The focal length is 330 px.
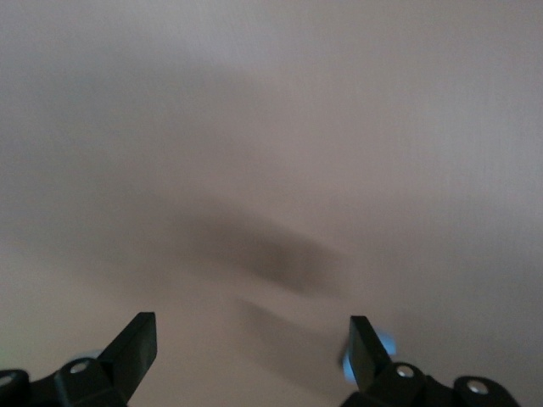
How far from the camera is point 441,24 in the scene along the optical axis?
15.0cm

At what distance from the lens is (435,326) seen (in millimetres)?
187

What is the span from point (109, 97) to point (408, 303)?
0.206 metres

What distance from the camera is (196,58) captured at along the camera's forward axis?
17.1 centimetres

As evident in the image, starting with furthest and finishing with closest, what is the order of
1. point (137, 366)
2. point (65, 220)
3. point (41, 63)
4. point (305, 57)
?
point (65, 220), point (41, 63), point (305, 57), point (137, 366)

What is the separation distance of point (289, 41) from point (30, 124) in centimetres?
16.1

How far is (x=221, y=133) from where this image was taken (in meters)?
0.179

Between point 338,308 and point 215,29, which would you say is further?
point 338,308

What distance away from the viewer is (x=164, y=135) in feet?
0.604

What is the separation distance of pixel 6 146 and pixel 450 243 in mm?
267

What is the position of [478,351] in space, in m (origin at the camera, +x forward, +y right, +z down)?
(0.186, 0.117, 0.083)

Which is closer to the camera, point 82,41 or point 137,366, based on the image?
point 137,366

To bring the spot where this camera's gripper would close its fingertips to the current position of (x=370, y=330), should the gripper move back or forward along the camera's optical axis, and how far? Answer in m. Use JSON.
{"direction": "back", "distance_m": 0.031}

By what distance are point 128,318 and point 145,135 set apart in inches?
4.84

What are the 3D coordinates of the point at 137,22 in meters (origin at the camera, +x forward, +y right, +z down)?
(0.171, -0.072, -0.097)

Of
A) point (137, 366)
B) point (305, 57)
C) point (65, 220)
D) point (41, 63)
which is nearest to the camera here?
point (137, 366)

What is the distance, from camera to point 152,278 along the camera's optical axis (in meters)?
0.209

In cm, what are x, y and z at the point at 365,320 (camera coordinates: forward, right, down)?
(14.2, 3.9, 4.9)

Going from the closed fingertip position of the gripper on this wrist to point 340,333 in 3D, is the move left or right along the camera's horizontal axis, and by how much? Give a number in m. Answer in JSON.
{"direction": "right", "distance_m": 0.050}

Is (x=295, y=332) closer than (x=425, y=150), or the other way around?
(x=425, y=150)

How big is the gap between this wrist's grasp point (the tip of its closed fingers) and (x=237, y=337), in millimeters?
52

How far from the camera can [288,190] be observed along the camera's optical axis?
18.1cm

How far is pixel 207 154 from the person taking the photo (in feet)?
0.600

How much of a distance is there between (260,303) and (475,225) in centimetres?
12.7

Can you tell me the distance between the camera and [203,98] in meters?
0.176

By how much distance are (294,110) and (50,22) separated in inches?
5.62

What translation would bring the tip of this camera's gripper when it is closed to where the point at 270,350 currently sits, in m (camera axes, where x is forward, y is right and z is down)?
(0.044, 0.008, 0.029)
